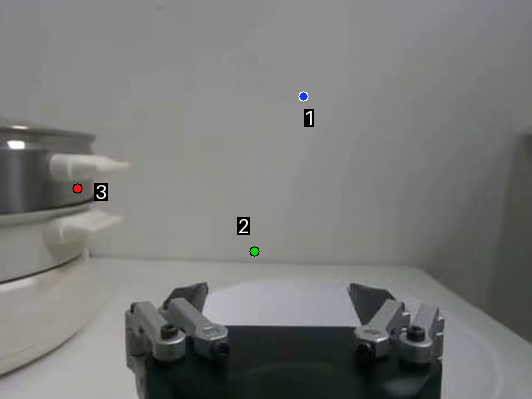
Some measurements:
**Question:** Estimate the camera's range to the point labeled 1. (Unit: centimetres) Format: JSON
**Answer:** {"value_cm": 70.1}

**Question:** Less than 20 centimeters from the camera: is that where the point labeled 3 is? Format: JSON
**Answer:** {"value": false}

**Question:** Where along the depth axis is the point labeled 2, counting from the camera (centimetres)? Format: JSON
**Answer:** {"value_cm": 72.8}

